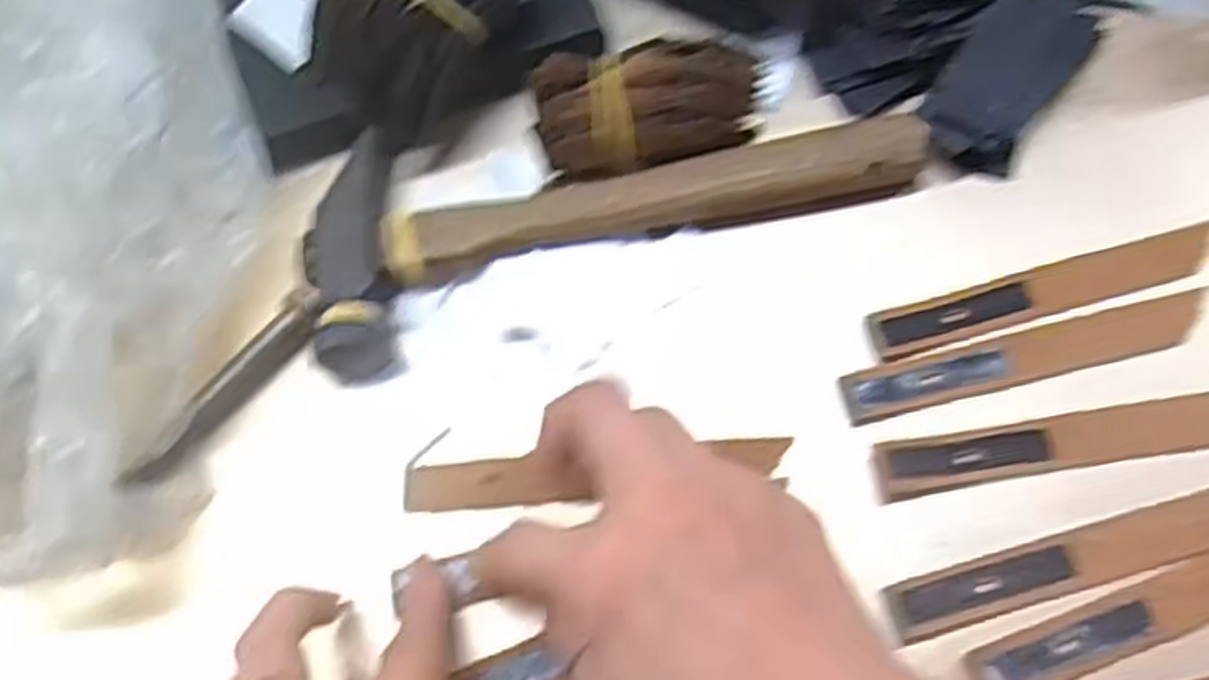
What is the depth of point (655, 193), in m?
0.37
